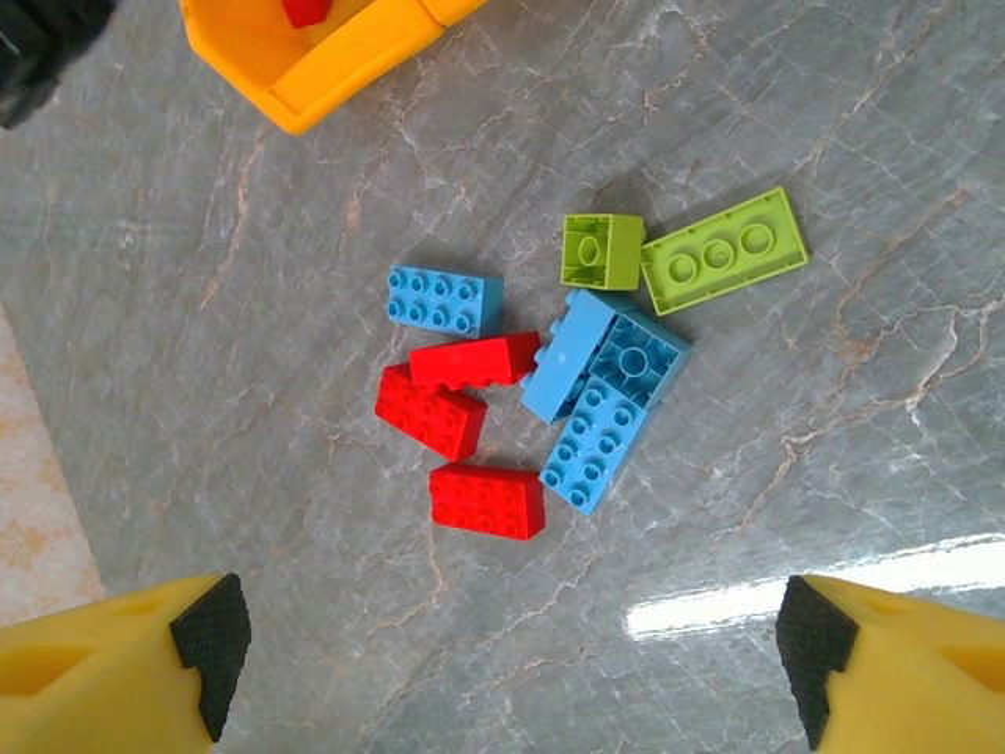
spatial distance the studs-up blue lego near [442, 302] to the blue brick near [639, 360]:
11.3 centimeters
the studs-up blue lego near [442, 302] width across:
3.1 centimeters
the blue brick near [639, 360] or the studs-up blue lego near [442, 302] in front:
The blue brick
